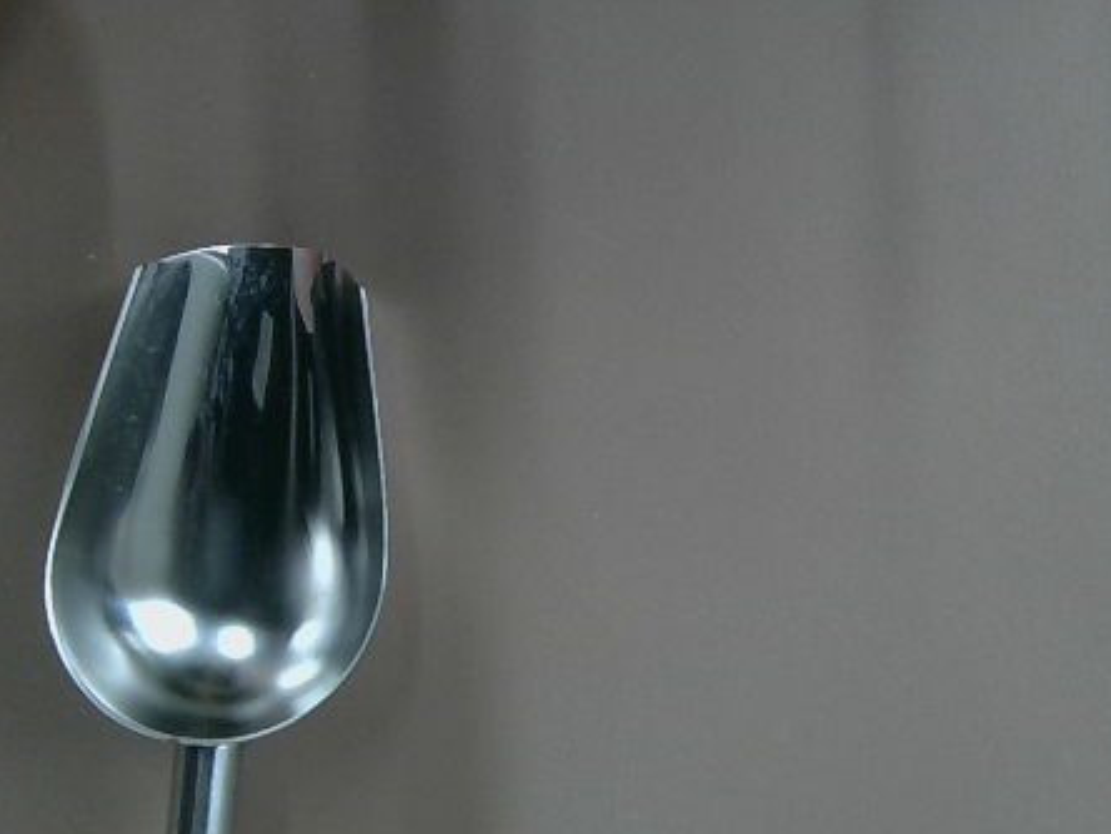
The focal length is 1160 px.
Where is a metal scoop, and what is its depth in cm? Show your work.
Pixel: (213, 567)
Edges: (66, 662), (354, 662)
Size in pixels = 354 - 66 = 288 px
Physical size ≈ 8.2 cm
Distance from the camera = focal length × physical size / size in pixels = 1160 × 8.2 / 288 = 33.0 cm
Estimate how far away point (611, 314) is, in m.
0.363
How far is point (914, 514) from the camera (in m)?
0.365
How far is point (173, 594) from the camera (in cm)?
33.6
